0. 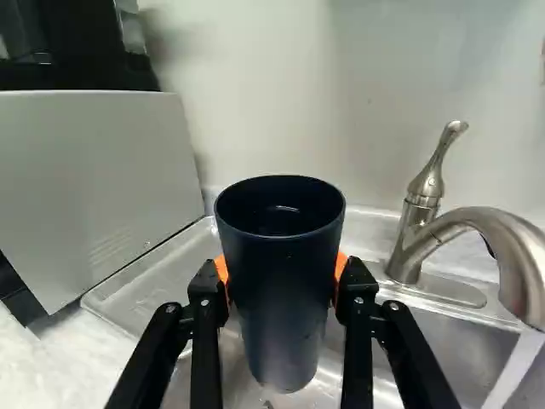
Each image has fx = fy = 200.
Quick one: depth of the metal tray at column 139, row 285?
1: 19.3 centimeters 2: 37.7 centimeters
2
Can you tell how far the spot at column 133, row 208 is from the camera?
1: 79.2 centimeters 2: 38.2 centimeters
2
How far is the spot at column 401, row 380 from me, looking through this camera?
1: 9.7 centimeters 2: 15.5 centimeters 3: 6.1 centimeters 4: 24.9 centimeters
1
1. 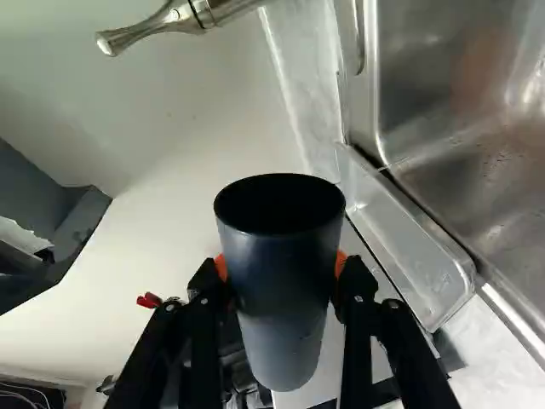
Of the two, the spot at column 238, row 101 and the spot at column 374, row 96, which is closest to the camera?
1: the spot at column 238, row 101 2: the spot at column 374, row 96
2
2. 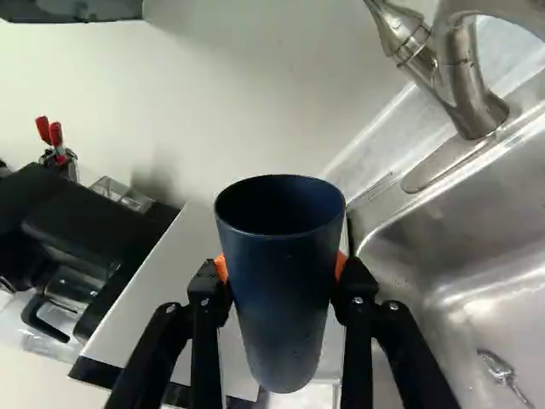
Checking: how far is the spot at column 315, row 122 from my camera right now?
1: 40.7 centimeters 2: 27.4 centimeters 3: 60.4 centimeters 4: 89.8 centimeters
1
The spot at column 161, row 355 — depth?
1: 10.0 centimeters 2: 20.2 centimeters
1
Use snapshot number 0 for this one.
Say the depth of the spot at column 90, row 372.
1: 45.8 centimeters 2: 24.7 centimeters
2
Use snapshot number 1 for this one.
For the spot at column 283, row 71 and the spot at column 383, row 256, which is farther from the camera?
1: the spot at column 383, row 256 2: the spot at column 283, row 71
1
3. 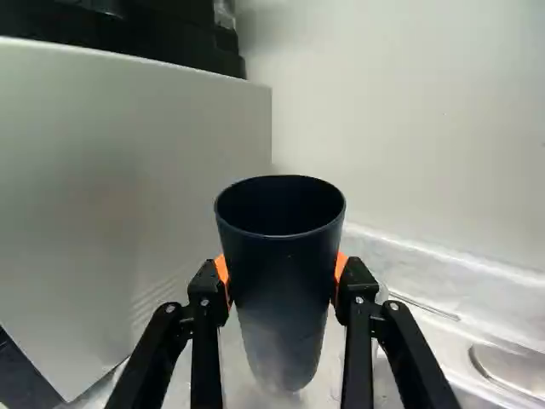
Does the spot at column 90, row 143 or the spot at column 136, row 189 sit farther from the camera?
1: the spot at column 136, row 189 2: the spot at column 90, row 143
1
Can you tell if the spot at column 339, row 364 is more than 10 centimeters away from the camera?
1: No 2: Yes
2
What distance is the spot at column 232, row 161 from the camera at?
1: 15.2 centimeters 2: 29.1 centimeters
2
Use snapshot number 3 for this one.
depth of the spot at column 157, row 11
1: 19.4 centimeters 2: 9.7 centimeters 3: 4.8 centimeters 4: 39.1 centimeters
1
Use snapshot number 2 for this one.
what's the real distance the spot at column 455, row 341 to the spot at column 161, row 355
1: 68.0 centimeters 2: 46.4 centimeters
2
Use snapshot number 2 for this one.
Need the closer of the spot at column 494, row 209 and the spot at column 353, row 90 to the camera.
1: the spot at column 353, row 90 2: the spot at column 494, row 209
2
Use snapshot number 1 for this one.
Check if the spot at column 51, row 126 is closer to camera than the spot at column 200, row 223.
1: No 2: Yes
2
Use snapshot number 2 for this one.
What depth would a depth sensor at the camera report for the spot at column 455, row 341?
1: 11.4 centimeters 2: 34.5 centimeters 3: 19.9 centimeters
2
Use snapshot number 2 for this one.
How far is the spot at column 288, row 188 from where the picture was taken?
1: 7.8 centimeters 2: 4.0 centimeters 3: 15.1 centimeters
3
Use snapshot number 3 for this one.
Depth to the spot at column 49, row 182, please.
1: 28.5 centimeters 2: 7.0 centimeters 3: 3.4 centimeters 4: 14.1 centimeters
4
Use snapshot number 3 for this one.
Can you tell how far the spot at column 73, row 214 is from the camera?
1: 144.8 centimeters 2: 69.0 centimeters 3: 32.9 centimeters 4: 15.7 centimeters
4
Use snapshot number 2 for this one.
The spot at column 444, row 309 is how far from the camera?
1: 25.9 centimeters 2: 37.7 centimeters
2
